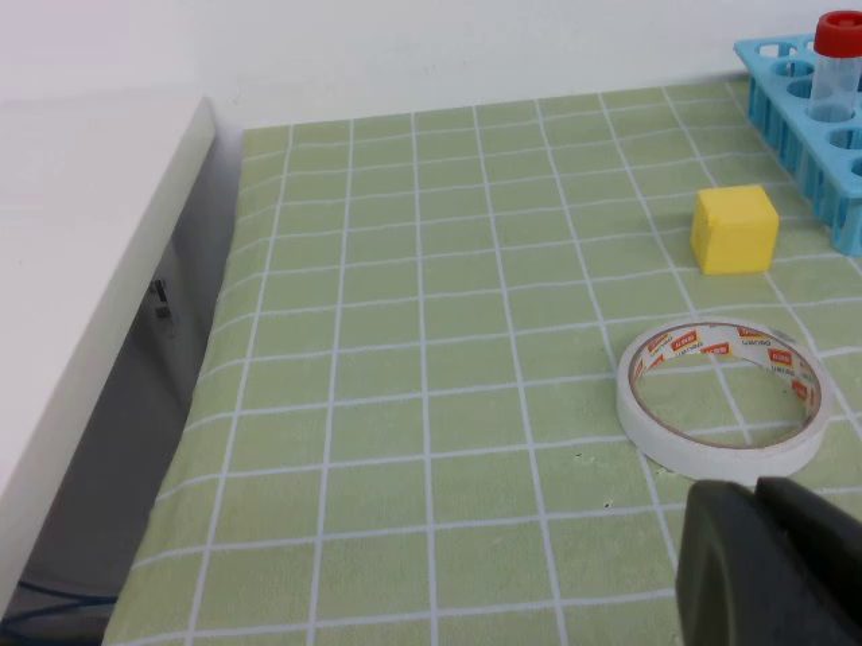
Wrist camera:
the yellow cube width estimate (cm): 4.6
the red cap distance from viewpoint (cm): 46.2
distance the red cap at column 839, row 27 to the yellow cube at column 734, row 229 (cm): 13.0
